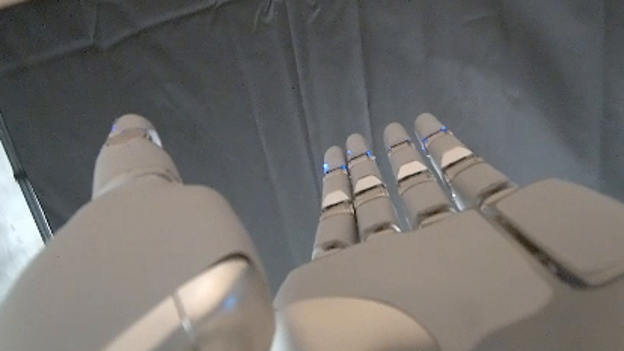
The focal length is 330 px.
What's the distance between the curtain at (582,18) and point (351,94) (inches)?
Answer:
11.7 inches.
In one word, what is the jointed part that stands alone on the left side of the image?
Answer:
Thumb
Which is at less depth: the curtain at (582,18) or point (223,65)?
Answer:
The curtain at (582,18).
How far from the camera would you say point (228,169) is (inches)?
Answer:
23.8 inches.
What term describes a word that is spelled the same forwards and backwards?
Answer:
A palindrome
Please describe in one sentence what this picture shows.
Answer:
The picture shows a light-coloured robotic hand with its thumb and four fingers extended in front of a dark grey, creased cloth.
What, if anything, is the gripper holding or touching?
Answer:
The gripper does not appear to be holding or touching any object.
